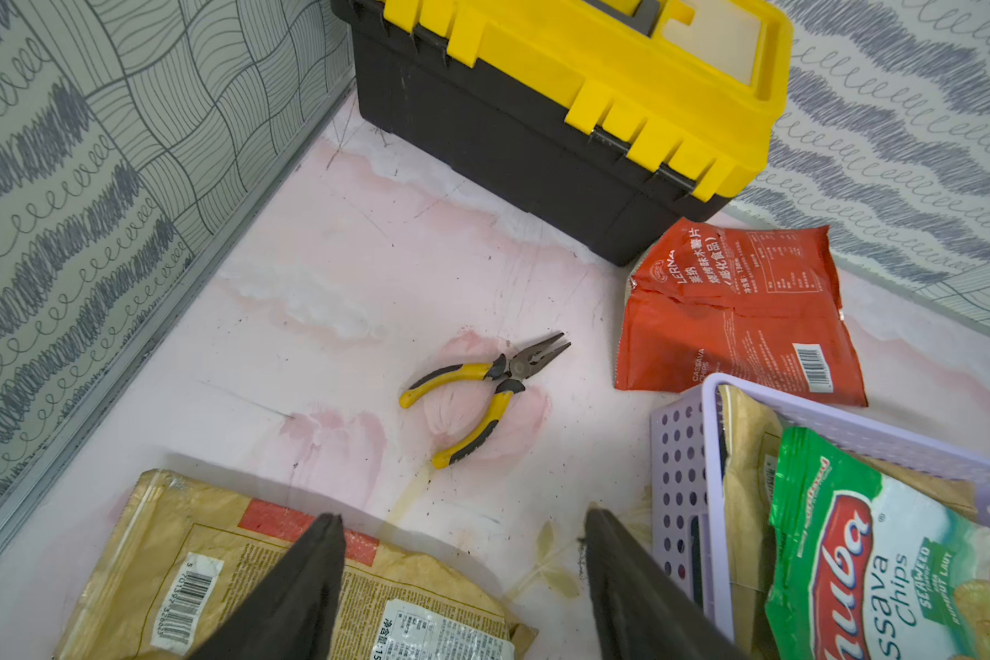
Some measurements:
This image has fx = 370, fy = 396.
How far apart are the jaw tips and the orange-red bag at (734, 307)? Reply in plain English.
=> The orange-red bag lies roughly 0.400 m from the fingertips.
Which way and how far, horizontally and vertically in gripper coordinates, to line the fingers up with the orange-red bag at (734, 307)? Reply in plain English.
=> In gripper coordinates, pointing the fingers straight at the orange-red bag at (734, 307) calls for a shift of 0.275 m to the right and 0.070 m down.
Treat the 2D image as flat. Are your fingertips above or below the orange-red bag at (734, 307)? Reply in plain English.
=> The fingertips appear below the orange-red bag at (734, 307) in the 2D image.
